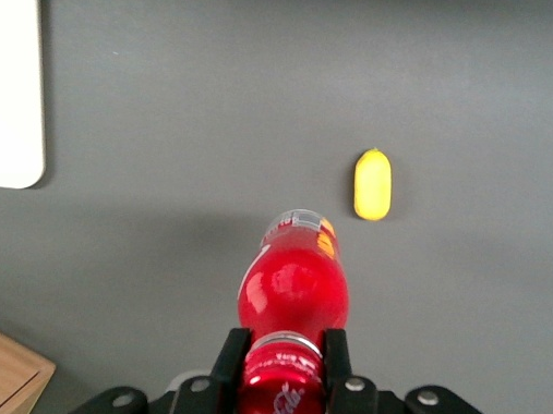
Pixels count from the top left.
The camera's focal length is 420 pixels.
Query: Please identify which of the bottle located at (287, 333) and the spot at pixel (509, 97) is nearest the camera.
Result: The bottle located at (287, 333)
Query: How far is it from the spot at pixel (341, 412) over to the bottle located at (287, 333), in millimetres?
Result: ~43 mm
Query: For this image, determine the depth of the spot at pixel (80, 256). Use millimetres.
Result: ~596 mm
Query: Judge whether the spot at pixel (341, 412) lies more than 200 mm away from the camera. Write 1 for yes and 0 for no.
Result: 0
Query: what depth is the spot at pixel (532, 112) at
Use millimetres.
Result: ~508 mm
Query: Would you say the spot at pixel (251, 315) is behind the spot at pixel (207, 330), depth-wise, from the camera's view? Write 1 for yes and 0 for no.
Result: 0
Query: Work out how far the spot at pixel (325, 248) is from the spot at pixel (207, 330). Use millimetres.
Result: ~455 mm
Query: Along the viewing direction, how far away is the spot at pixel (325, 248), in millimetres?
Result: ~197 mm
